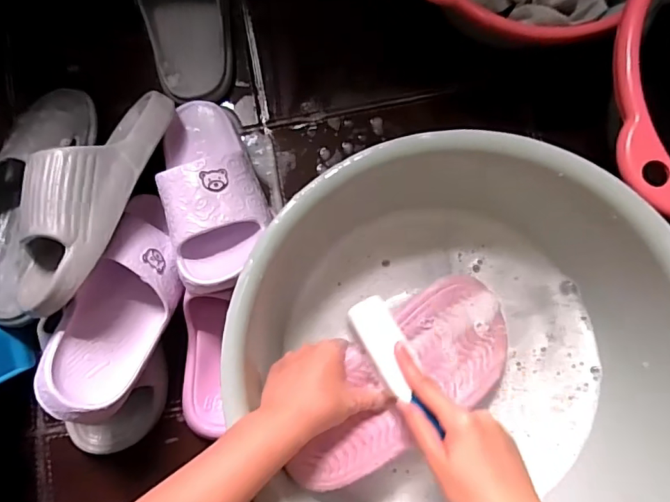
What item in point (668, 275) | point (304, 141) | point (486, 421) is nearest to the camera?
point (486, 421)

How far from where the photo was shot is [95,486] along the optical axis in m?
0.55

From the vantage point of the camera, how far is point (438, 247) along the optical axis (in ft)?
1.77

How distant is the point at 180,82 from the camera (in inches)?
22.75

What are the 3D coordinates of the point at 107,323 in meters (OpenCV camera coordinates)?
(-0.223, 0.071, 0.460)

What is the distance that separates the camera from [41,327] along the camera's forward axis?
1.542 feet

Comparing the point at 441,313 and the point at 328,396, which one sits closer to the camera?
the point at 328,396

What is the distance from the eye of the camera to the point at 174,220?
0.46m

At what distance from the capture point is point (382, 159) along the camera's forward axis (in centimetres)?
42.6

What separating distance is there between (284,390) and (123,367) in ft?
0.53

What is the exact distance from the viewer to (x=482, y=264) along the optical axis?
53.7cm

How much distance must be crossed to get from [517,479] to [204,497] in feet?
0.73

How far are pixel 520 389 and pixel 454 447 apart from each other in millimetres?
167

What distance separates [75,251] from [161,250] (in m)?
0.09

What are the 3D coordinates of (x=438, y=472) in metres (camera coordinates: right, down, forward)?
(0.076, 0.168, 0.379)

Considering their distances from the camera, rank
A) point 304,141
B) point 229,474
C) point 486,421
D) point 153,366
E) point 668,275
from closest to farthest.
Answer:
point 229,474
point 486,421
point 668,275
point 153,366
point 304,141

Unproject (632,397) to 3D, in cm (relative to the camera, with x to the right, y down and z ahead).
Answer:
(27.0, 13.4, 47.5)

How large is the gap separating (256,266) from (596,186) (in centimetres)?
28.8

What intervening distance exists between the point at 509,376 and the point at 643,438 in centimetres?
11.8

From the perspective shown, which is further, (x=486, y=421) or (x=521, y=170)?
(x=521, y=170)

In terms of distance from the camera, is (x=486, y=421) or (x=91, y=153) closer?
(x=486, y=421)

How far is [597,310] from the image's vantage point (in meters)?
0.51

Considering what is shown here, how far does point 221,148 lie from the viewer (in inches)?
21.24
